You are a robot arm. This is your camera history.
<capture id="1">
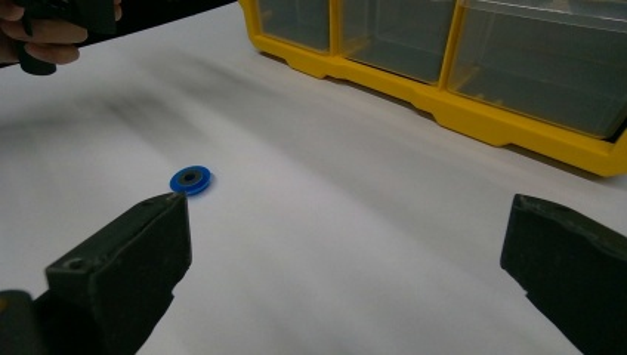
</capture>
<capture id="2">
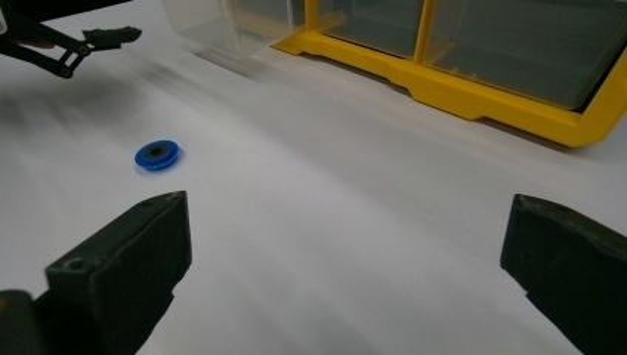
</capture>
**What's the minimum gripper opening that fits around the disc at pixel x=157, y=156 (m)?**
The real width of the disc at pixel x=157, y=156 is roughly 0.029 m.

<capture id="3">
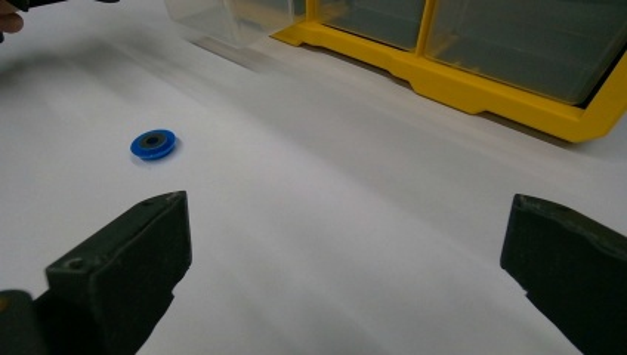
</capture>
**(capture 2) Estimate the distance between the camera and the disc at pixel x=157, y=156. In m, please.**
The camera is separated from the disc at pixel x=157, y=156 by 0.219 m.

